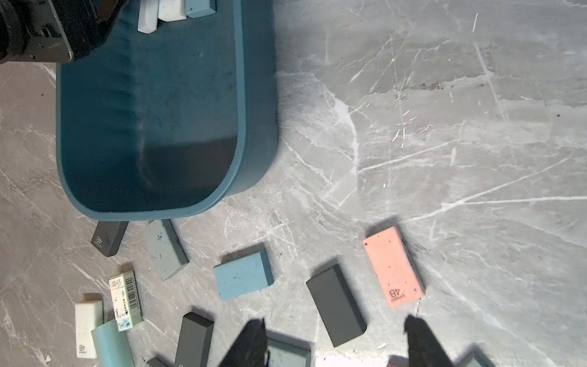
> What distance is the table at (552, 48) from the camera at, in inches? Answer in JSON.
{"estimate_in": 7.6}
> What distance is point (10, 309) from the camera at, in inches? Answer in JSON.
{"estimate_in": 16.7}
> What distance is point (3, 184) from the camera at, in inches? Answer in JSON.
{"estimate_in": 16.9}
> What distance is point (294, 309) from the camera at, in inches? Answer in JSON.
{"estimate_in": 10.9}
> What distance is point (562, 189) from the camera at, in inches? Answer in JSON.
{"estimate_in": 7.7}
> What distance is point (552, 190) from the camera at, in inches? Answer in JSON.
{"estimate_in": 7.8}
